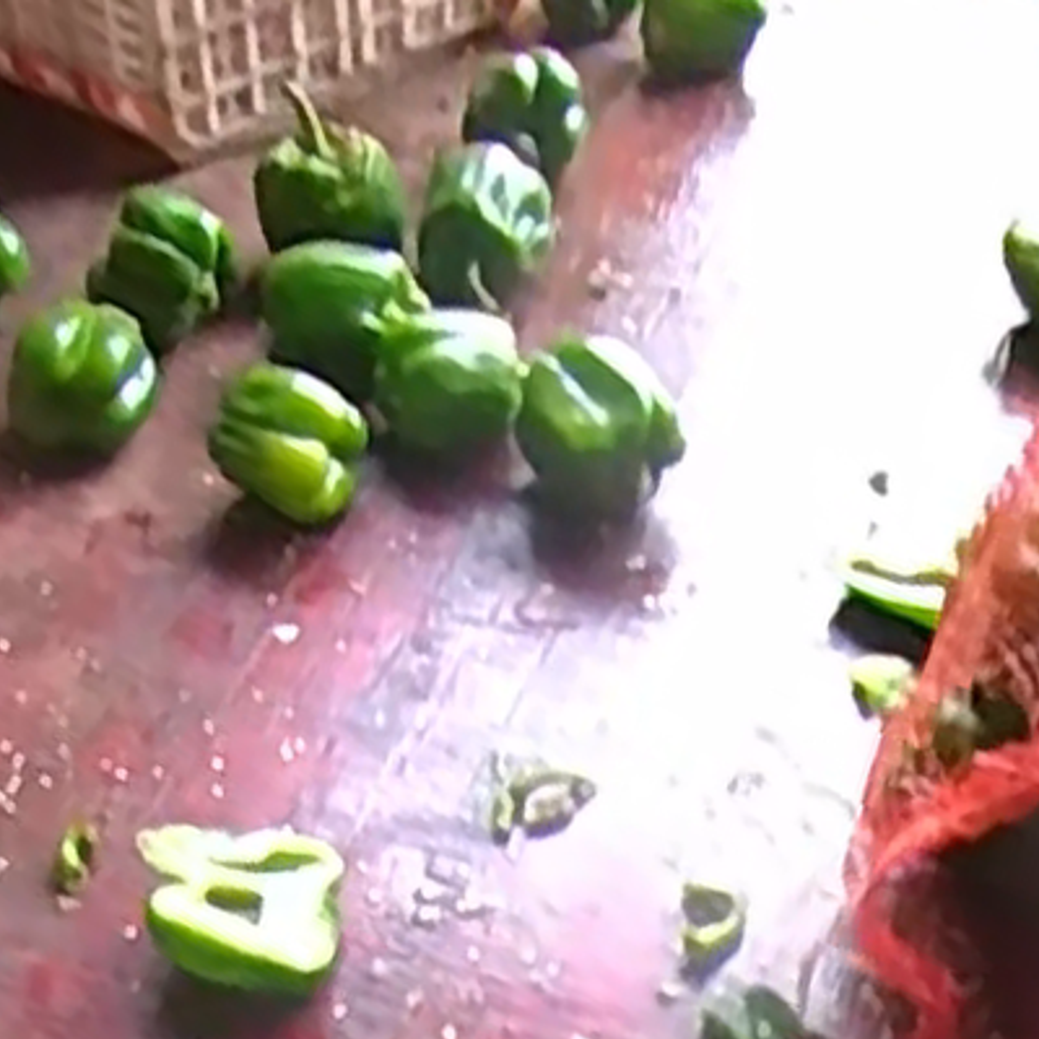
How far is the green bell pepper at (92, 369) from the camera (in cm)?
93.0
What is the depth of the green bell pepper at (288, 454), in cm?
86.4
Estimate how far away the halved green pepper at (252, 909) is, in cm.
67.3
